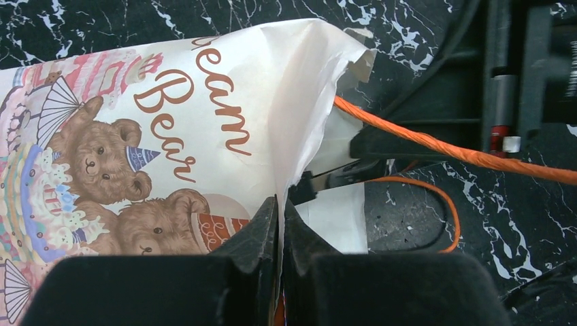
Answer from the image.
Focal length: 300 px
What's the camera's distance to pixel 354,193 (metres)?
0.290 m
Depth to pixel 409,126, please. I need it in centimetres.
18.7 cm
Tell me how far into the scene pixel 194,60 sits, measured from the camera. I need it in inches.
5.8 in
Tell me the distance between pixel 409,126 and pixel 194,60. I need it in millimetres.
134 mm
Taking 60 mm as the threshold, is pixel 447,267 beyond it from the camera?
no
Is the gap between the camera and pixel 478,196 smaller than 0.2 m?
no
